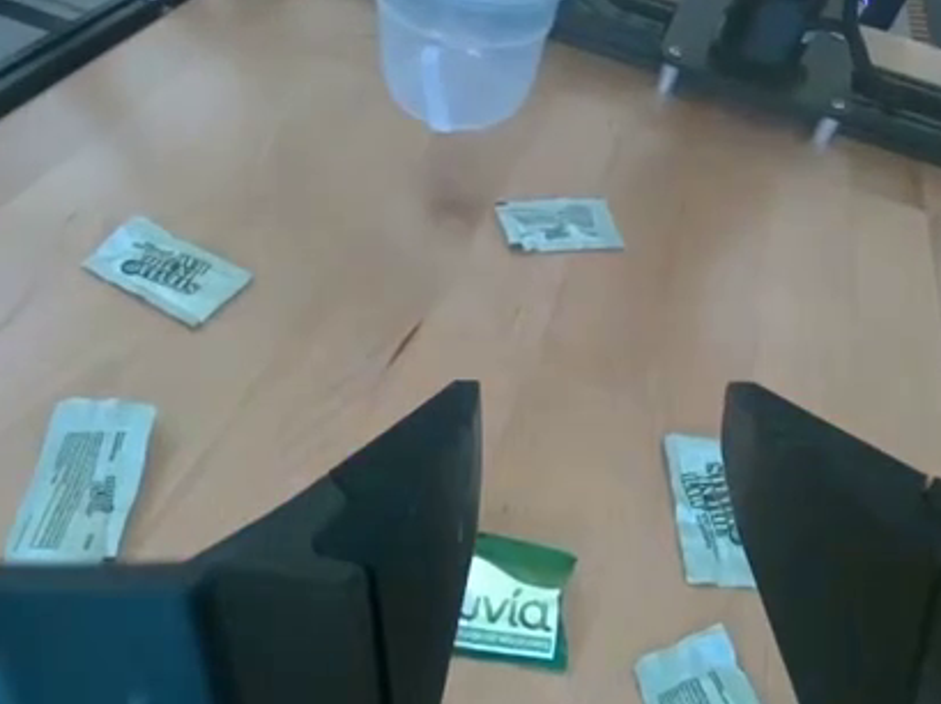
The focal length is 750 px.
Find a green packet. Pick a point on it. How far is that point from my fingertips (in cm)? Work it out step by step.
Where the fingertips would meet: at (601, 437), depth ≈ 10.9 cm
Green packet: at (514, 631), depth ≈ 23.4 cm
Forward = object depth − fingertip depth = 23.4 − 10.9 = 12.5 cm
Right of the fingertips ≈ -1.5 cm
Down from the fingertips ≈ 8.2 cm
Total distance = √(forward² + right² + down²) = √(12.5² + (-1.5)² + 8.2²) = 15.0 cm
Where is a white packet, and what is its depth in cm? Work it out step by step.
Pixel: (95, 449)
Edges: (38, 469), (134, 501)
Span in pixels = √((134 − 38)² + (501 − 469)²) = 101 px
True span ≈ 3.4 cm
Depth = focal length × true span ÷ span in pixels = 750 × 3.4 ÷ 101 = 25.2 cm
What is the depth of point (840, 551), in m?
0.075
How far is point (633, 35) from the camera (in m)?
0.493
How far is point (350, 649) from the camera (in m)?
0.054
